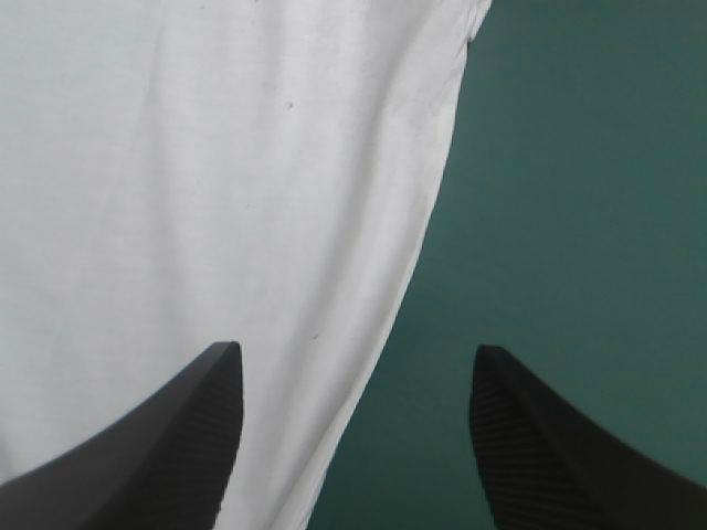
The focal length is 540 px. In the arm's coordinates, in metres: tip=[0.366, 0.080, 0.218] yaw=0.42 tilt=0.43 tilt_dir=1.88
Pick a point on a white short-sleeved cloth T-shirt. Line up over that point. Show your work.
White short-sleeved cloth T-shirt: pixel (222, 166)
Where the gripper would land: (340, 328)
Error right in the image ≈ -0.055 m
Error up in the image ≈ 0.073 m
Image right, in the arm's axes = (cos(yaw), sin(yaw)) = (cos(0.42), sin(0.42)) = (0.913, 0.408)
Image up, in the arm's axes = (-sin(yaw), cos(yaw)) = (-0.408, 0.913)
Move = error right × image right + error up × image up = -0.055 × (0.913, 0.408) + 0.073 × (-0.408, 0.913) = (-0.080, 0.044) m
Target = tip + move = (0.366, 0.080) + (-0.080, 0.044) = (0.286, 0.124) m
Distance to move = √((-0.080)² + 0.044²) = 0.091 m
Lined up to begin with (within 0.02 m)? 0.091 ≥ 0.02, so no
